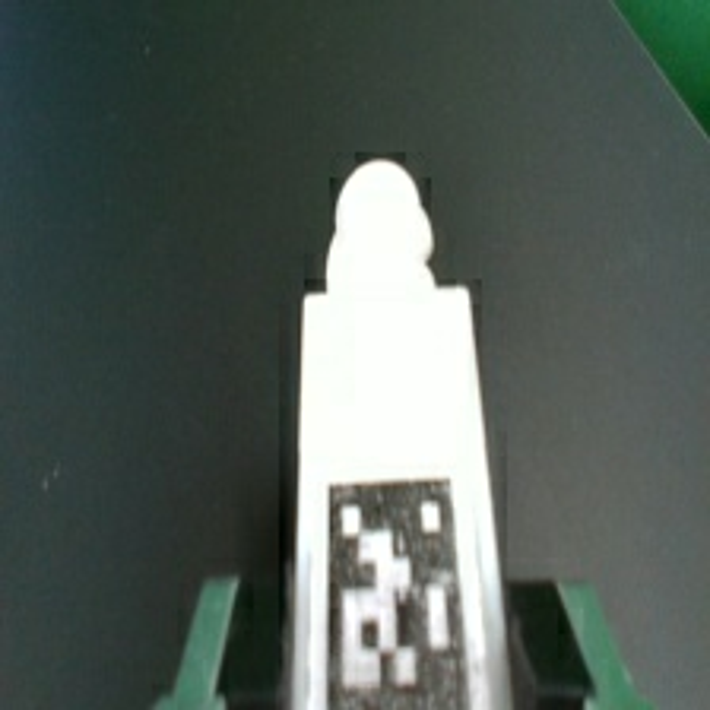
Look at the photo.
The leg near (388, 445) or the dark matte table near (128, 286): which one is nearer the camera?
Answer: the leg
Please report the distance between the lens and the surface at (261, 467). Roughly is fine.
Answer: 4in
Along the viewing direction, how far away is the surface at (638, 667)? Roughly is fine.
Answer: 4in
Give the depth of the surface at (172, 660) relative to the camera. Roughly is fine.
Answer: 4in
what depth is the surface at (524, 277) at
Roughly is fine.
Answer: 5in
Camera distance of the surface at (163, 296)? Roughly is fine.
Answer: 5in
